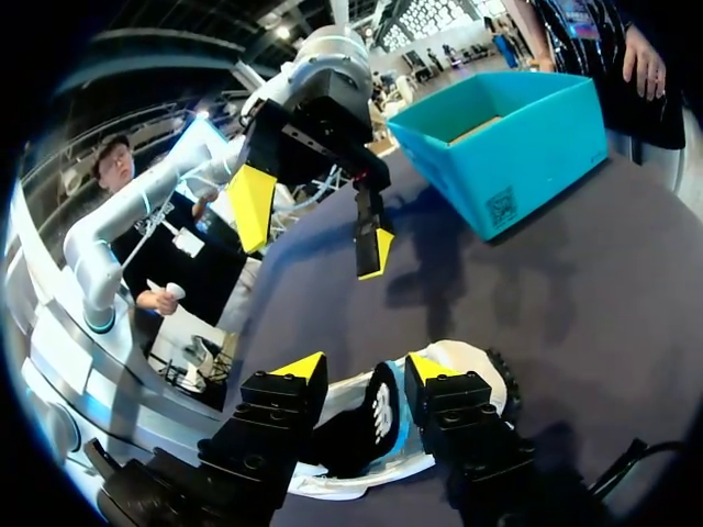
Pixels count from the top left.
Input: Order the spot at (424,141) and the spot at (203,108) by distance to the camera: which is closest?
Output: The spot at (424,141).
Input: What is the depth value of the spot at (419,216)? Roughly is fine. Say it as you would aloud.
Output: Forty-one centimetres.
Input: Which one is closer to the lens, the spot at (352,78) or the spot at (519,415), in this image?
Output: The spot at (519,415).
Input: Quick one: the spot at (190,345) nearer the lens than the spot at (252,371)?
Output: Nope.
Input: how far between the spot at (203,108) and the spot at (252,371)
Roughly is fine. Say it as you would aloud.
Output: Seven hundred twenty-seven centimetres.
